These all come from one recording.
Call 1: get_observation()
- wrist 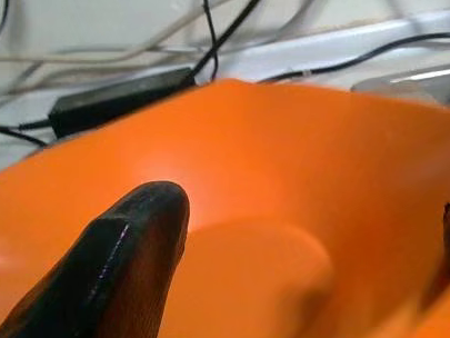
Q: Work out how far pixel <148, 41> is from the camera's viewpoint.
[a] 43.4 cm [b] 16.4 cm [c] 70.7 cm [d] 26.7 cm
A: a
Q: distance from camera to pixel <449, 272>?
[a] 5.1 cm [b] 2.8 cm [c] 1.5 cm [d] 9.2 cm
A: d
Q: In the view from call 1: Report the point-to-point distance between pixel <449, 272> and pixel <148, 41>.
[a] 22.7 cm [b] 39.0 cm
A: b
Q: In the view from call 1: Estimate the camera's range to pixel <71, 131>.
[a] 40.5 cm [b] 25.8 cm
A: a
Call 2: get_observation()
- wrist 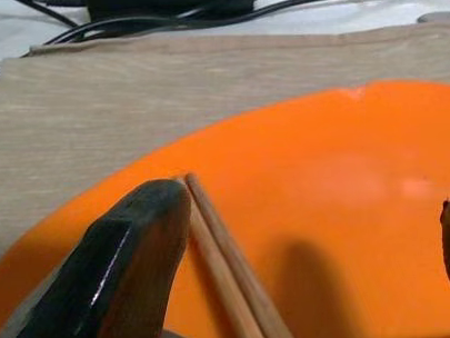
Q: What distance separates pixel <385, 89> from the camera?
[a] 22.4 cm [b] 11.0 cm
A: a
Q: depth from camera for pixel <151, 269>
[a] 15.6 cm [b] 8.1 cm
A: b
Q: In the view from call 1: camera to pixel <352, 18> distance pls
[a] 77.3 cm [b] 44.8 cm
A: b
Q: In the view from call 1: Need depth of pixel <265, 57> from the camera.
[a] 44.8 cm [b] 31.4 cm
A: a
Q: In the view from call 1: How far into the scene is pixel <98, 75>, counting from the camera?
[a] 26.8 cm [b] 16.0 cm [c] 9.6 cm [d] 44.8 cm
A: d
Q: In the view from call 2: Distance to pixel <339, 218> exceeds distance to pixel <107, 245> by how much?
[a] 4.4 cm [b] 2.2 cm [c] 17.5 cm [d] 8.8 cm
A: d
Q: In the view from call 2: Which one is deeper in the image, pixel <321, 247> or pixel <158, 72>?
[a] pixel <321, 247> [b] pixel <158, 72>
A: b
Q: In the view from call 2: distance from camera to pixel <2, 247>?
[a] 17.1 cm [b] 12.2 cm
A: a
